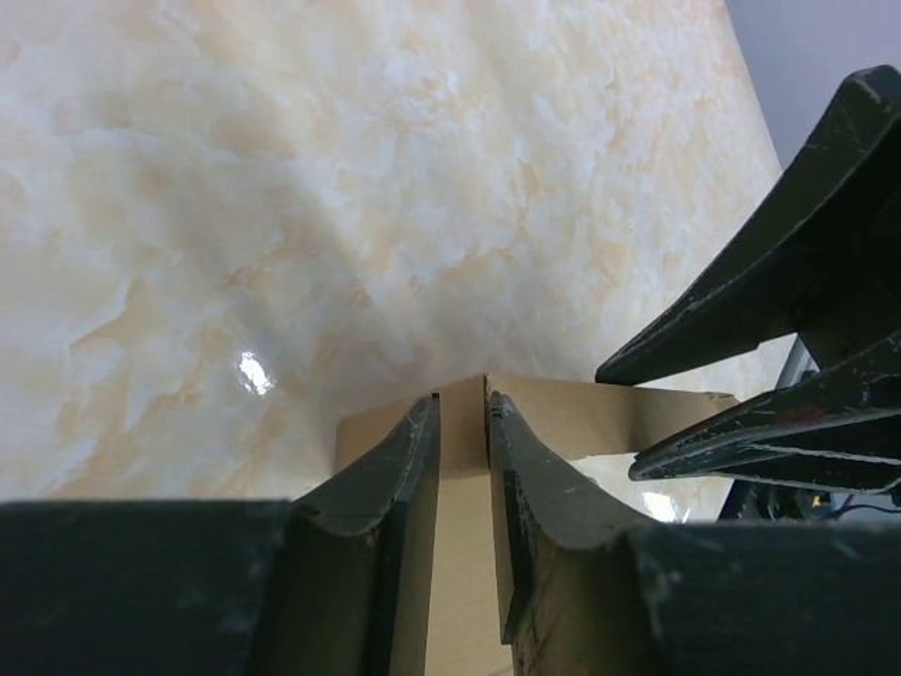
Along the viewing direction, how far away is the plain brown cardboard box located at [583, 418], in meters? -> I'd estimate 0.173 m.
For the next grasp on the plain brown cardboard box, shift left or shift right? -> Right, no doubt.
